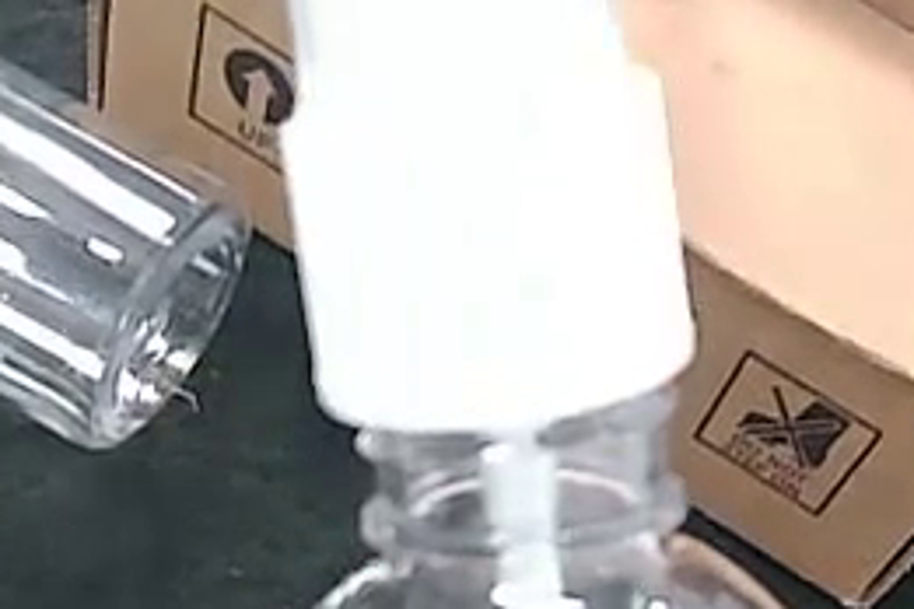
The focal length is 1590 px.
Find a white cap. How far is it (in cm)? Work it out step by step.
Pixel: (478, 134)
Endpoints: (298, 42), (607, 2)
Size in pixels = √((607 − 298)² + (42 − 2)²) = 312 px
Physical size ≈ 2.2 cm
Depth = focal length × physical size / size in pixels = 1590 × 2.2 / 312 = 11.2 cm
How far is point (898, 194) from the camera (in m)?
0.32
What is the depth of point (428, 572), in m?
0.12
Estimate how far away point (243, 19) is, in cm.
24.2
